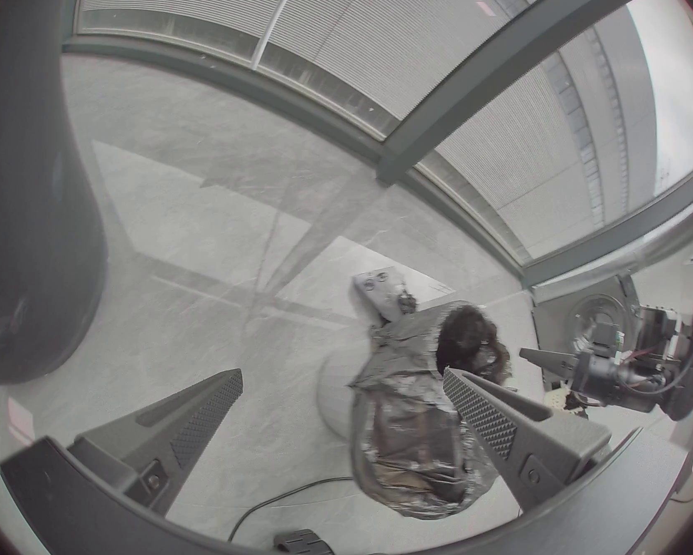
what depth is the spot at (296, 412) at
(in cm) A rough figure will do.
32 centimetres
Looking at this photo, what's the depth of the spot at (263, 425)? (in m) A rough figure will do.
0.28 metres
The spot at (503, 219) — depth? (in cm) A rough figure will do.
99 centimetres
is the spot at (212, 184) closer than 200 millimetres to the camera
nope
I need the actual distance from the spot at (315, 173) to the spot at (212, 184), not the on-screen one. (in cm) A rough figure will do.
27 centimetres
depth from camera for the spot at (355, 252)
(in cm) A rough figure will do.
52 centimetres
